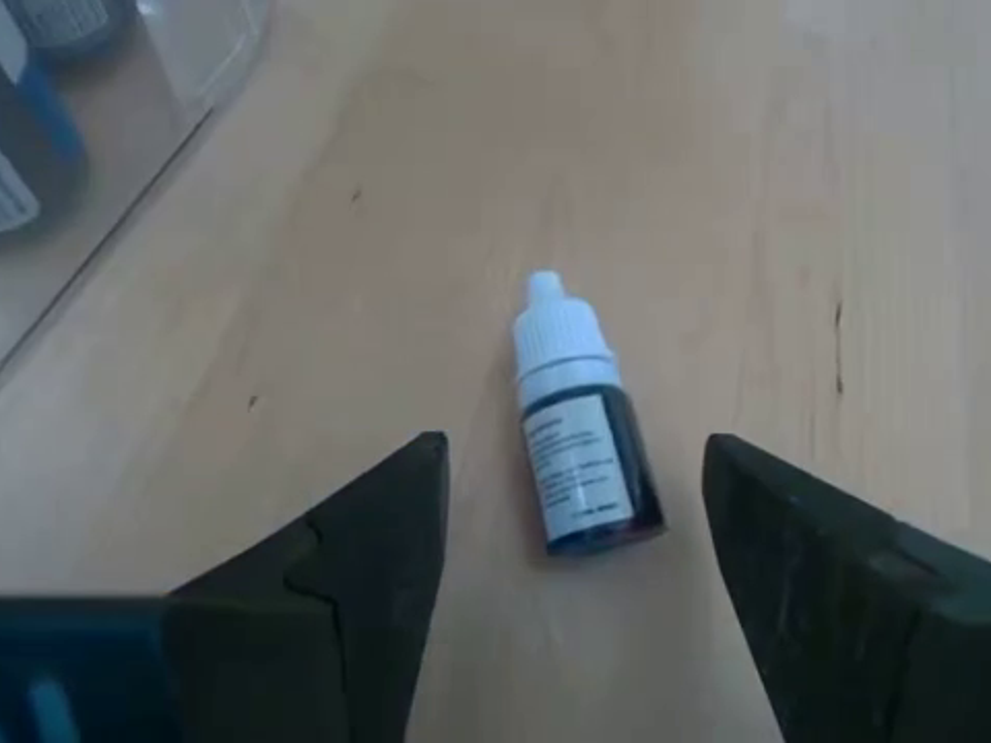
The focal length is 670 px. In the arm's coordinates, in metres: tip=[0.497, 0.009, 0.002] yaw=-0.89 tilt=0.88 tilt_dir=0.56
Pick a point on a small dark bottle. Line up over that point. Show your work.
Small dark bottle: at (583, 448)
Where the gripper would land: (579, 484)
Offset right in the picture ≈ -0.002 m
Offset up in the picture ≈ 0.000 m
Picture right, in the arm's axes = (cos(yaw), sin(yaw)) = (cos(-0.89), sin(-0.89)) = (0.629, -0.777)
Picture up, in the arm's axes = (-sin(yaw), cos(yaw)) = (0.777, 0.629)
Move = offset right × picture right + offset up × picture up = -0.002 × (0.629, -0.777) + 0.000 × (0.777, 0.629) = (-0.001, 0.002) m
New position = tip + move = (0.497, 0.009) + (-0.001, 0.002) = (0.496, 0.011) m
Length of the move = √((-0.001)² + 0.002²) = 0.002 m
Already lined up (within 0.02 m)? 0.002 < 0.02, so yes
